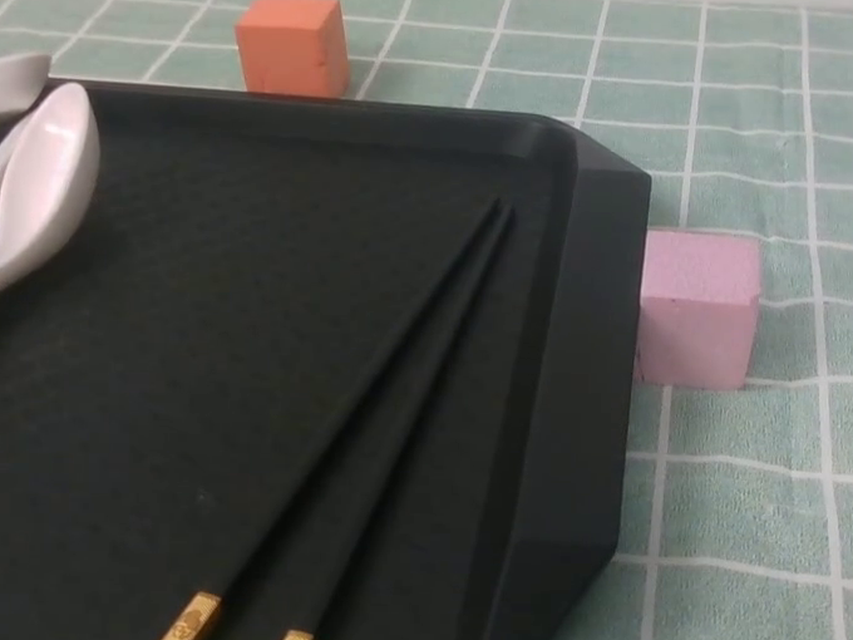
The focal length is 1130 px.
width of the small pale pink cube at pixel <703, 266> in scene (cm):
3.2
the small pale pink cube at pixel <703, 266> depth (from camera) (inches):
12.7
